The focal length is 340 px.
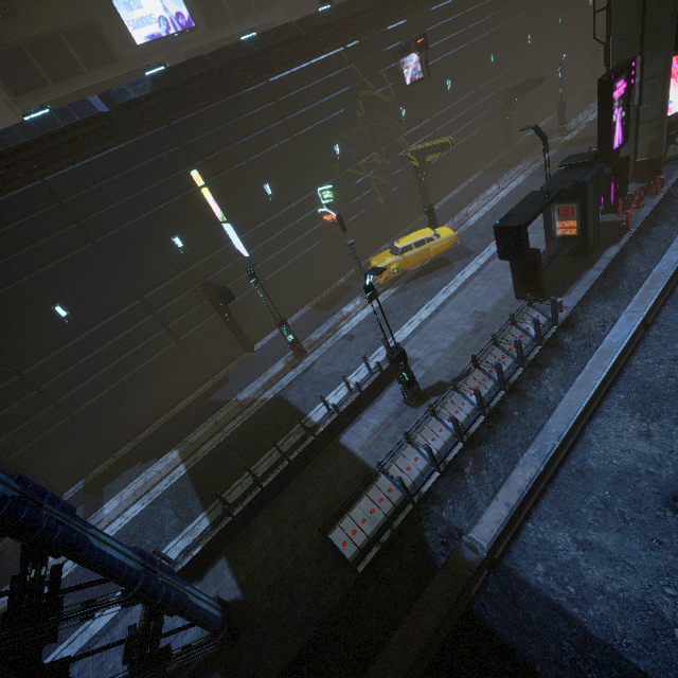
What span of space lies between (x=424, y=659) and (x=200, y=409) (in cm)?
1443

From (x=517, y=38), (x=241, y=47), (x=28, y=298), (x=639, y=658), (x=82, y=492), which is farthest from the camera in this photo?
(x=517, y=38)

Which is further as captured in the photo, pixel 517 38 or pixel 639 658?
pixel 517 38

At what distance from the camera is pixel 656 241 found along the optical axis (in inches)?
595

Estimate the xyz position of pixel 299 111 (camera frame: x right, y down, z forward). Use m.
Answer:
(-2.31, -13.23, 19.73)

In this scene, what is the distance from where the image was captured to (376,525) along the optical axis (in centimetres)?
923

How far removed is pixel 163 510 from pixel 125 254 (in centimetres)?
1184

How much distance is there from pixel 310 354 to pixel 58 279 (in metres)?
11.9

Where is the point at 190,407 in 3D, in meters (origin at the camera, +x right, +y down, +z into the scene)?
(-8.23, 3.78, 18.75)

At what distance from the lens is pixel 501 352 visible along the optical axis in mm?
11867

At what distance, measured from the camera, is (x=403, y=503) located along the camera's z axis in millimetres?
9555

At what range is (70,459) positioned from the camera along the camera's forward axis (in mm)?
17141

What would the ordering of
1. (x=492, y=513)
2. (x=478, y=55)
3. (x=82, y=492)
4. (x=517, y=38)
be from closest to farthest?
1. (x=492, y=513)
2. (x=82, y=492)
3. (x=478, y=55)
4. (x=517, y=38)

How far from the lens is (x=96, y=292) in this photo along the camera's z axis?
1622 cm

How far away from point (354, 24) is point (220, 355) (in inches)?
875

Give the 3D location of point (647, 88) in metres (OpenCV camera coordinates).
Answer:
(14.19, -11.51, 15.58)

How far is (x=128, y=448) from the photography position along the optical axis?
59.1 feet

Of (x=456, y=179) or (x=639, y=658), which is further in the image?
(x=456, y=179)

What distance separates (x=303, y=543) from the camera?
32.8ft

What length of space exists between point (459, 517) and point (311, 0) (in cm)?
4508

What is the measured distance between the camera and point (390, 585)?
8.88 meters

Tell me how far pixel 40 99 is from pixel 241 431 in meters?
28.2

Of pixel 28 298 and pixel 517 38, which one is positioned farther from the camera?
pixel 517 38
